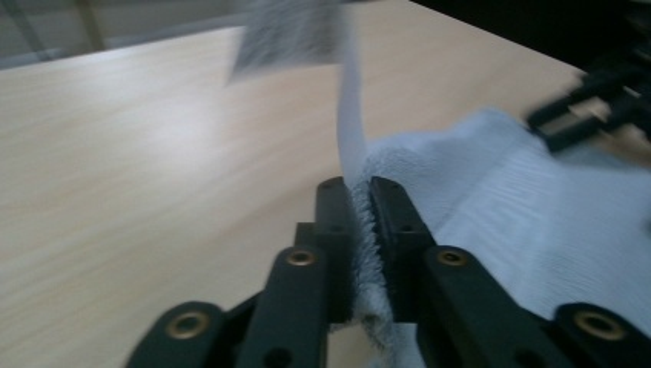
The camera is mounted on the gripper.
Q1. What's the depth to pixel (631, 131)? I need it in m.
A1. Around 0.349 m.

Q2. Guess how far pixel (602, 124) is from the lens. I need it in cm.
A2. Close to 27.0 cm.

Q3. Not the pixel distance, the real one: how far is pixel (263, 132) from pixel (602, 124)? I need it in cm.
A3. approx 27.9 cm

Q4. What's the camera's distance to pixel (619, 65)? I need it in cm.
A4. Approximately 28.4 cm.

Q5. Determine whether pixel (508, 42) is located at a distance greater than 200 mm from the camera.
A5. Yes.

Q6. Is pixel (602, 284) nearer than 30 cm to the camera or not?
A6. Yes.

